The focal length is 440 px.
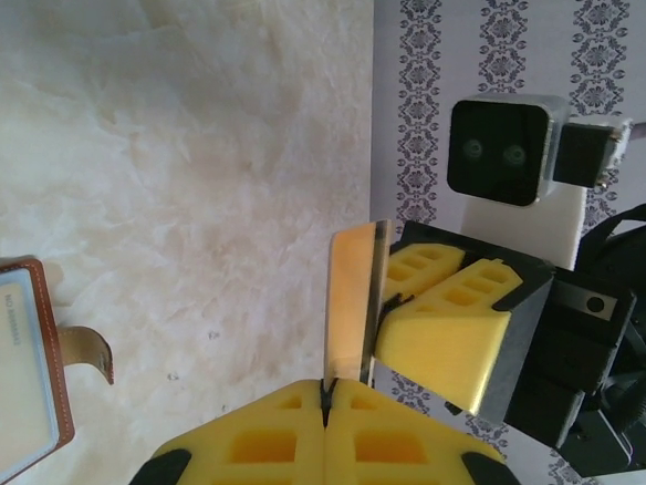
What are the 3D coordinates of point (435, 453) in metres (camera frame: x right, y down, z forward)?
(0.017, 0.031, 0.064)

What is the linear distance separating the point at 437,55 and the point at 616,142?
0.641 metres

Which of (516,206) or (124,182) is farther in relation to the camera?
(124,182)

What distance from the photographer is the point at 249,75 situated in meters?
0.394

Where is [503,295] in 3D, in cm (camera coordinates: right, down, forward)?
(5.9, 1.7, 14.1)

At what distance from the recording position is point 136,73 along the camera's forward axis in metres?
0.276

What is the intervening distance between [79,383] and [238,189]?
7.86 inches

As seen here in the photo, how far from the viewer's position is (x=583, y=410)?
0.769ft

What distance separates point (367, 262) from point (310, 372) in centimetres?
46.4

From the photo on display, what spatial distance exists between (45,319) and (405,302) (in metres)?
0.189

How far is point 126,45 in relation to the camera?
0.880 ft

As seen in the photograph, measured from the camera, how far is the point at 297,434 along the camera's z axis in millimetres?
70

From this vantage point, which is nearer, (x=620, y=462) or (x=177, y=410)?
(x=620, y=462)

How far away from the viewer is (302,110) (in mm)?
496

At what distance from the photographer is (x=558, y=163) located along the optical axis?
0.172 m

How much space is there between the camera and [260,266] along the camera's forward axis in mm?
425

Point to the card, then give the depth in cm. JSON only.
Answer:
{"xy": [350, 302], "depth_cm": 9.6}

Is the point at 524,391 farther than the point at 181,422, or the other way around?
the point at 181,422
